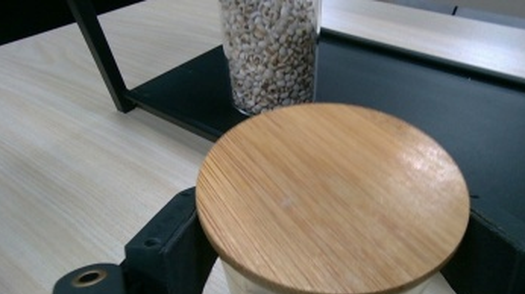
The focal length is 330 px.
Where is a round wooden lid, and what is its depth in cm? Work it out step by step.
Pixel: (333, 191)
Opposite edges: (198, 203), (468, 203)
Span in the image = 468 − 198 = 270 px
Physical span ≈ 5.6 cm
Depth = focal length × physical span / span in the image = 330 × 5.6 / 270 = 6.8 cm
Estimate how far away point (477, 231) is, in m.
0.074
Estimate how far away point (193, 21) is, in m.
0.375
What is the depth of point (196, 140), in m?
0.227
